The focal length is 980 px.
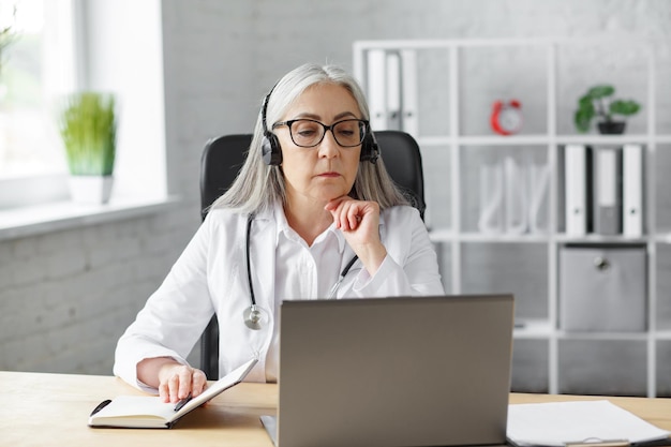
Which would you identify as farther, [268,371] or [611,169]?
[611,169]

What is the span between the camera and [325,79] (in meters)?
2.02

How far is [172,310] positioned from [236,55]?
2359mm

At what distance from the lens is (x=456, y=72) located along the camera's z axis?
3736 millimetres

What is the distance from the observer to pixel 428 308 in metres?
1.26

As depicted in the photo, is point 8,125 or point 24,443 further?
point 8,125

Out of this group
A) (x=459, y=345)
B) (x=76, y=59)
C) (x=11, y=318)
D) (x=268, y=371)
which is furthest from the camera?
(x=76, y=59)

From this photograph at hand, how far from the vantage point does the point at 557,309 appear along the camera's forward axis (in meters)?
3.86

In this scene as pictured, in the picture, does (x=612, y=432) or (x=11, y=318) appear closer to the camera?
(x=612, y=432)

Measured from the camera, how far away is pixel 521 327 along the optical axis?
3.89m

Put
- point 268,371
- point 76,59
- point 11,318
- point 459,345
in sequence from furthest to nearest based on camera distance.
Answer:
point 76,59, point 11,318, point 268,371, point 459,345

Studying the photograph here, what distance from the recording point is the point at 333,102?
6.54ft

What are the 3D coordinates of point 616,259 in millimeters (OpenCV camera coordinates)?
(1050, 136, 3674)

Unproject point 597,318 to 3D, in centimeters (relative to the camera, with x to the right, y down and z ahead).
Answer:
(98, 36, 369)

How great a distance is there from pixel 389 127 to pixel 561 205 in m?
0.83

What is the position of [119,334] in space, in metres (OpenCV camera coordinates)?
(-0.76, 0.39, 3.45)

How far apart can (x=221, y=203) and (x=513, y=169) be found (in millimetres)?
1883

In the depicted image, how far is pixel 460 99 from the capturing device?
3.89 metres

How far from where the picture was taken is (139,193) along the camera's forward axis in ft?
12.1

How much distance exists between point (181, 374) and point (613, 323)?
242 cm

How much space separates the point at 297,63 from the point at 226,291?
8.06 feet

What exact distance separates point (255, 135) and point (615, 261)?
6.61 ft

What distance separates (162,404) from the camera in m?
1.60
